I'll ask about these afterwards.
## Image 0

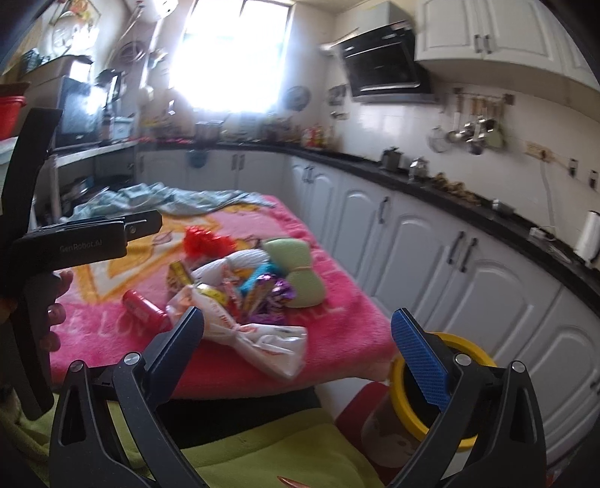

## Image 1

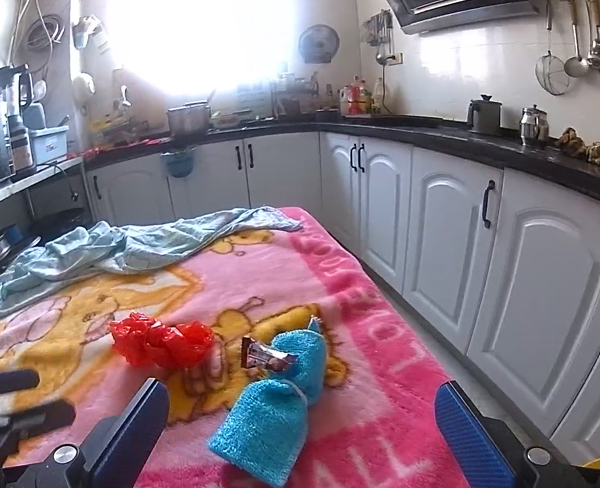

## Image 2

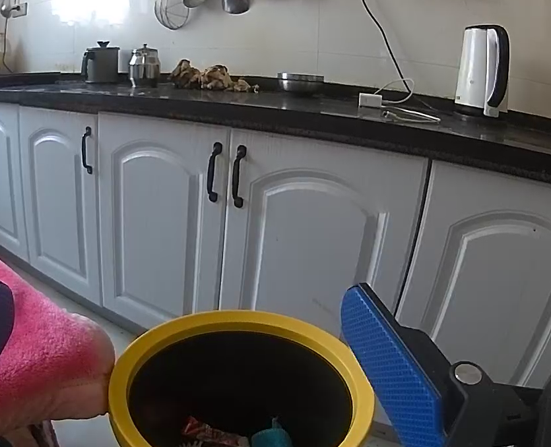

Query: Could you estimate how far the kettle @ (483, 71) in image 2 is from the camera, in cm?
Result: approximately 86.5 cm
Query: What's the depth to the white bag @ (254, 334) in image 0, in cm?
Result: approximately 25.1 cm
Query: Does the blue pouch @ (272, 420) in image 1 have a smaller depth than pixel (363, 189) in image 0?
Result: yes
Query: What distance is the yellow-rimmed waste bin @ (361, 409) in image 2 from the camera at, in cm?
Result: approximately 37.4 cm
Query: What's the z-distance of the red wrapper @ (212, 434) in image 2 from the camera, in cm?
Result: approximately 50.6 cm
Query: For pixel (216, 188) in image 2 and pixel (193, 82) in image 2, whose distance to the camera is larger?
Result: pixel (193, 82) in image 2
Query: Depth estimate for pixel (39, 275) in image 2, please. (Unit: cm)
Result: approximately 132.1 cm
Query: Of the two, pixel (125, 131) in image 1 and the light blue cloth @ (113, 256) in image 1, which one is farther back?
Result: pixel (125, 131) in image 1
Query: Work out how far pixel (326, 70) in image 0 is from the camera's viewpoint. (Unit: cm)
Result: approximately 209.6 cm
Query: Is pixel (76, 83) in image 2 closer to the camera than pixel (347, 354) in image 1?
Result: no
